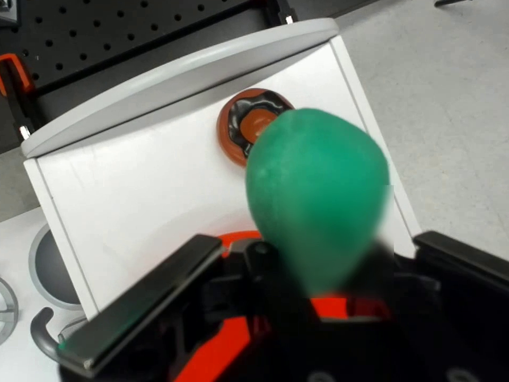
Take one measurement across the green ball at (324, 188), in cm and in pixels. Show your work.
Real span ≈ 5.0 cm
Endpoints: (263, 237), (378, 146)
Span in the image = √((378 - 263)² + (237 - 146)²) = 147 px
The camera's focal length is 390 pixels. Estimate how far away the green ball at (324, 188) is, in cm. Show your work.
Distance = focal length · real span / span in the image = 390 · 5.0 / 147 = 13.3 cm
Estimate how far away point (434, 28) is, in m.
1.164
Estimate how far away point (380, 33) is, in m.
1.160
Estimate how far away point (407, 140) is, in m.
1.159
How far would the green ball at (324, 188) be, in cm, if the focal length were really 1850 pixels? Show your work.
Distance = focal length · real span / span in the image = 1850 · 5.0 / 147 = 62.9 cm
